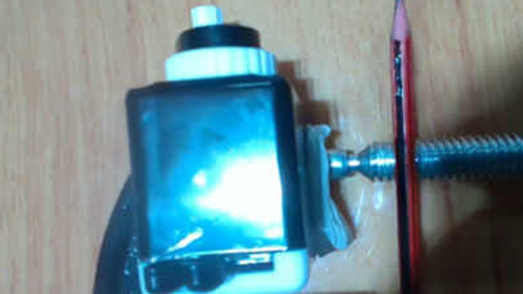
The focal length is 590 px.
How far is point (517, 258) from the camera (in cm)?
22.8
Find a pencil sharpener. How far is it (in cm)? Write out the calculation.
Pixel: (214, 119)
Endpoints: (131, 159), (301, 147)
Span in the image = sqrt((301 - 131)^2 + (159 - 147)^2) = 170 px
Physical span: about 4.4 cm
Distance from the camera = focal length * physical span / span in the image = 590 * 4.4 / 170 = 15.3 cm
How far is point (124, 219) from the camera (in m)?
0.22
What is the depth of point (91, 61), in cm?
23.6
